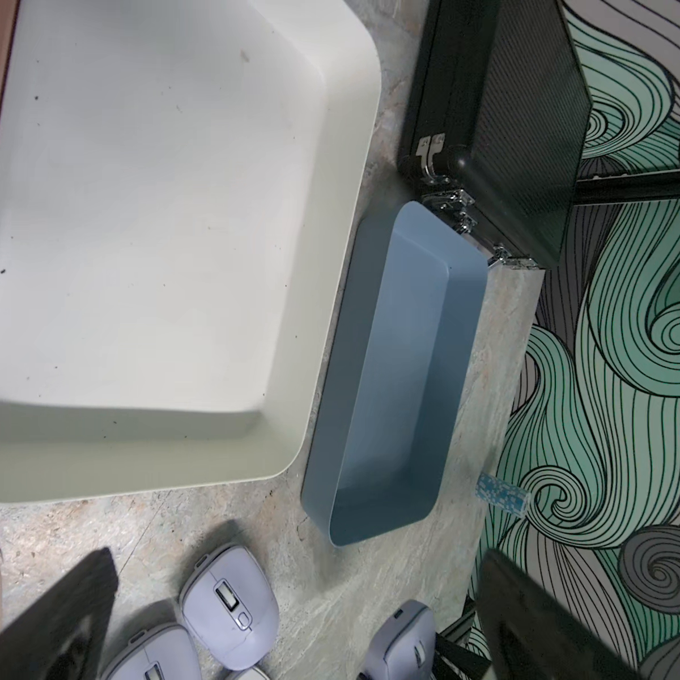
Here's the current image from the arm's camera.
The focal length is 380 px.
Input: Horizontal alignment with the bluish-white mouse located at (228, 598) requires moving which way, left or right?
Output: Left.
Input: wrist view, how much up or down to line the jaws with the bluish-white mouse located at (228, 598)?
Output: Down 0.171 m.
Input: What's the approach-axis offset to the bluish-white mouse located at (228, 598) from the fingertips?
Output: Around 0.096 m.
